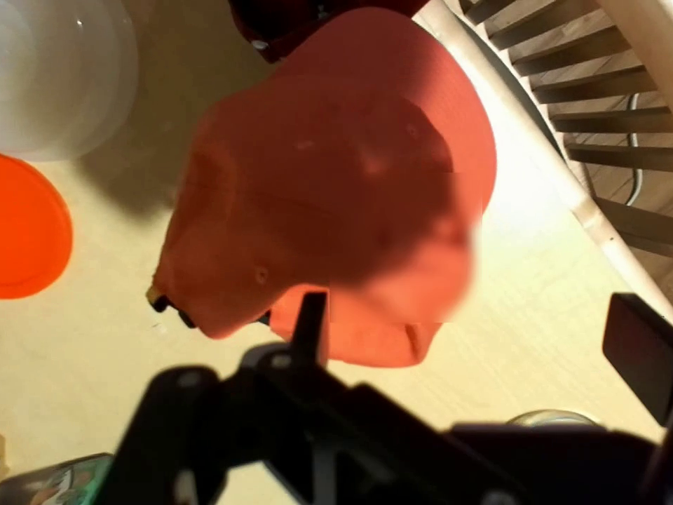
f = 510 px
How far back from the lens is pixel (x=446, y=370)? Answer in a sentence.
The camera is 58.6 cm from pixel (x=446, y=370).
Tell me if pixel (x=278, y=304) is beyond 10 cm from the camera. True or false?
true
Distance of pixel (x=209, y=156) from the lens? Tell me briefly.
About 26.0 cm.
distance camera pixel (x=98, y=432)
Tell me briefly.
Maybe 62.7 cm.
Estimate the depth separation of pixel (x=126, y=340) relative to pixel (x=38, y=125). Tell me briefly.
Roughly 10.9 cm.
